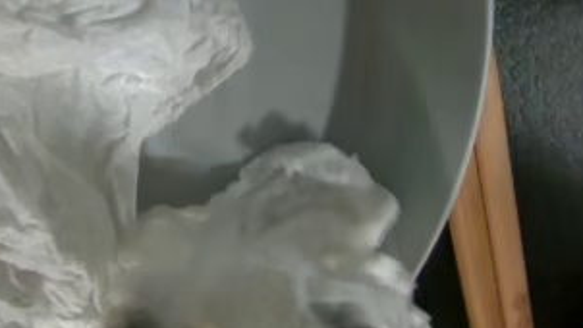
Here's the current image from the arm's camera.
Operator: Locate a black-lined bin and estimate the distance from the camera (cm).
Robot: I can't answer that: there isn't a black-lined bin in the photo.
Operator: How distant is the surface at (331, 232) from the crumpled white tissue at (10, 18)? Answer in a sentence.
Robot: The Euclidean distance from the crumpled white tissue at (10, 18) to the surface at (331, 232) measures 6.4 centimetres.
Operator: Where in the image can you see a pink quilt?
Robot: I can't answer that: there isn't a pink quilt in the photo.
Operator: If I'm looking through this camera, how far away is the surface at (275, 58)? Answer in a sentence.
Robot: The surface at (275, 58) has a depth from the camera of 11.6 centimetres.
Operator: Next, the distance between the surface at (545, 16) and the surface at (527, 137). Answer in a sentence.
Robot: The surface at (545, 16) and the surface at (527, 137) sit about 2.8 centimetres from each other.
